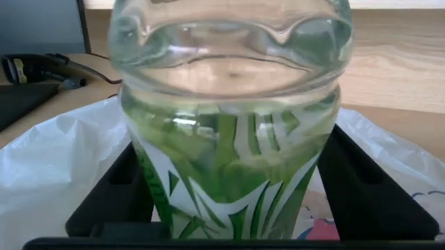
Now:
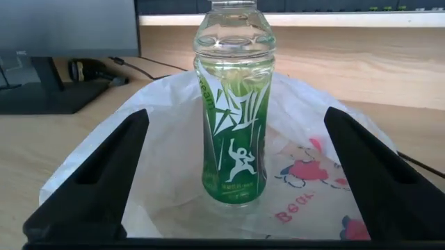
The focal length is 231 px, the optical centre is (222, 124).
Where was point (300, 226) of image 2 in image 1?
out of view
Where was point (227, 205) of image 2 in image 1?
out of view
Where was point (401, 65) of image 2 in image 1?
[432, 61]
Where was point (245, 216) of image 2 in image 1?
out of view
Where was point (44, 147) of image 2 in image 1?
out of view
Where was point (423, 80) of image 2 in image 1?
out of view
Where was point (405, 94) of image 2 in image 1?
[433, 97]
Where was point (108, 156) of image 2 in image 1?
on the gripper
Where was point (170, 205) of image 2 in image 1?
out of view
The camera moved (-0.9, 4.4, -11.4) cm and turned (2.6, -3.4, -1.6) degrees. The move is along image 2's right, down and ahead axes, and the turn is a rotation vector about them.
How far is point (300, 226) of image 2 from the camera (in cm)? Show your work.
Same point in image 1: out of view, so can't triangulate
Estimated depth ≈ 23.1 cm
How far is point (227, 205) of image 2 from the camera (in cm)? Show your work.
Same point in image 1: out of view, so can't triangulate
Estimated depth ≈ 25.4 cm
